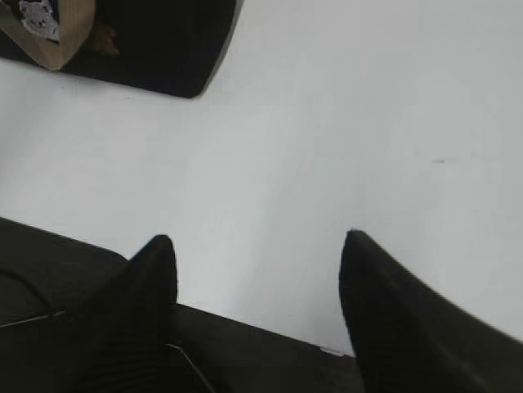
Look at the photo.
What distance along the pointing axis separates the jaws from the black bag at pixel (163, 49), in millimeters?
approximately 261 mm
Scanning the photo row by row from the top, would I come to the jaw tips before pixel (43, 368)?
yes
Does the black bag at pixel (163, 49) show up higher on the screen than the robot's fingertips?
yes
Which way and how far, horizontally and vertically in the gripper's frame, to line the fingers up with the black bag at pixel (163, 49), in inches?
left by 3.0 in and up by 1.3 in
